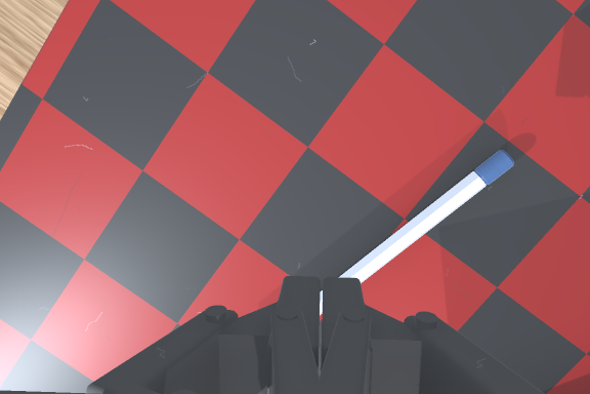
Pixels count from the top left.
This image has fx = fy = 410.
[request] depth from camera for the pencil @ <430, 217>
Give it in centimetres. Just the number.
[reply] 16.1
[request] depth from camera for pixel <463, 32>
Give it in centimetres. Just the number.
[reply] 15.5
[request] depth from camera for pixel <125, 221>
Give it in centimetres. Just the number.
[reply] 17.6
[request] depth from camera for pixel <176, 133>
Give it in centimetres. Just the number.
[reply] 16.8
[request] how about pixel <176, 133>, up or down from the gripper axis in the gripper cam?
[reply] up
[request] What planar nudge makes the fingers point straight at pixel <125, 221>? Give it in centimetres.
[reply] left by 8.4, then up by 0.5
